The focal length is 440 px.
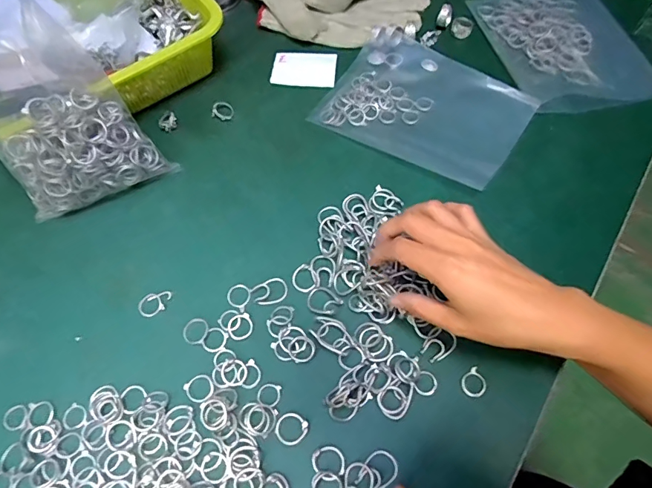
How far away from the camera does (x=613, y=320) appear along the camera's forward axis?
0.287 meters

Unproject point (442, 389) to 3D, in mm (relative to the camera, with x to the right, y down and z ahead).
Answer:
(90, 112, 339)

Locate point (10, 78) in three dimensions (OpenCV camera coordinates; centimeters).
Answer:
(-31.4, -16.5, 44.0)

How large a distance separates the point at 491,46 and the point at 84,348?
0.524 metres

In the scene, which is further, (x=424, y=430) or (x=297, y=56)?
(x=297, y=56)

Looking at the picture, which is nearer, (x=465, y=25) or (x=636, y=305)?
(x=465, y=25)

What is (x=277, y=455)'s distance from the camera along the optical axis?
32.5 centimetres

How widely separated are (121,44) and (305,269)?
31.4 centimetres

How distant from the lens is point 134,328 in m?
0.378

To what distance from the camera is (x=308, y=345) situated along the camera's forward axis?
1.172 ft

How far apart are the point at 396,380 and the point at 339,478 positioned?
3.18 inches

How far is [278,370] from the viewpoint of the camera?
1.156 ft

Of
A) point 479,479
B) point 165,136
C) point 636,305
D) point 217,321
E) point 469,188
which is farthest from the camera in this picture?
point 636,305

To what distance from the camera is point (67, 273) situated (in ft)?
1.344

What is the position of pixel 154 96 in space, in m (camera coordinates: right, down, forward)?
(-0.191, -0.164, 0.492)

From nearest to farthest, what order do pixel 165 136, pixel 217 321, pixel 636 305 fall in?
pixel 217 321 → pixel 165 136 → pixel 636 305

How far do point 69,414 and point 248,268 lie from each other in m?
0.180

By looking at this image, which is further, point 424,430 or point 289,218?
point 289,218

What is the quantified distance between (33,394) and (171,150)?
0.256 metres

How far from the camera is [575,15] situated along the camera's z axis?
51.6 centimetres

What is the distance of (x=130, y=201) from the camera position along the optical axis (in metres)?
0.443

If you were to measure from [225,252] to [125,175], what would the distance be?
0.406 feet

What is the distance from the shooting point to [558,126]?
0.446 m
